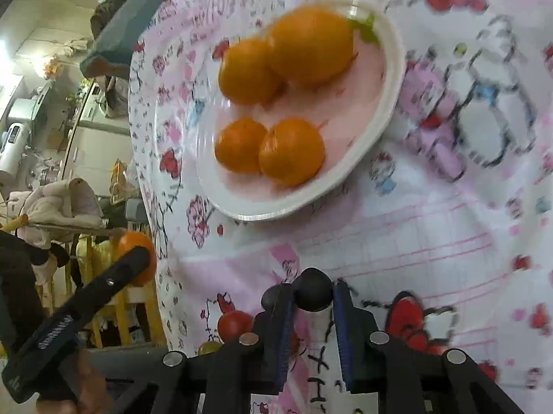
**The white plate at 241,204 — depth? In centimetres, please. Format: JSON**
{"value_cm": 17.3}

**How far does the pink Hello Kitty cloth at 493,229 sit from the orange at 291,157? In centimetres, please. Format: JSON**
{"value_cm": 11.3}

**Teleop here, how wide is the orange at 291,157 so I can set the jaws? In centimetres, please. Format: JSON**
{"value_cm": 3.8}

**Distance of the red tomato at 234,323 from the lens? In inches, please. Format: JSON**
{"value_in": 6.9}

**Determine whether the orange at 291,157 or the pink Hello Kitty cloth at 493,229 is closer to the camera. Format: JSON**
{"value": "pink Hello Kitty cloth"}

